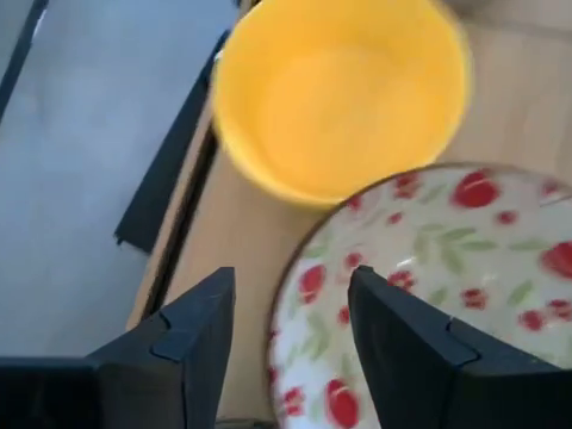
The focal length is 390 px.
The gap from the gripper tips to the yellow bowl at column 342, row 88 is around 15.8 centimetres.
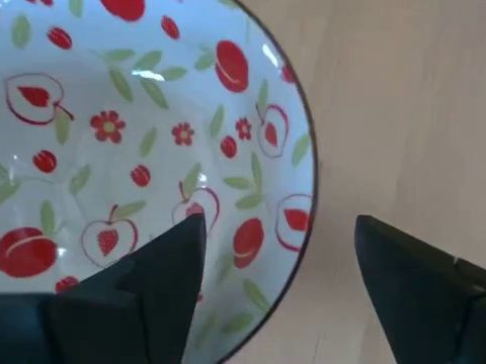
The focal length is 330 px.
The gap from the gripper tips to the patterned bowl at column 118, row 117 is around 10.1 centimetres.
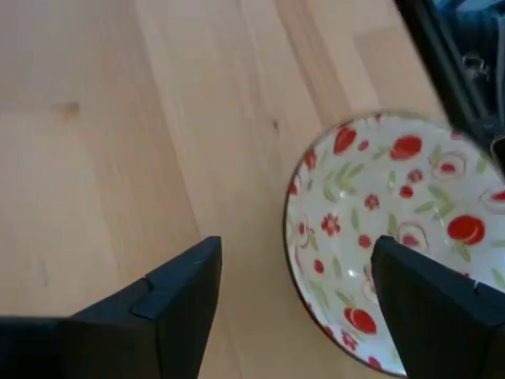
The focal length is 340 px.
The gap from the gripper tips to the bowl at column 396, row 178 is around 11.2 centimetres.
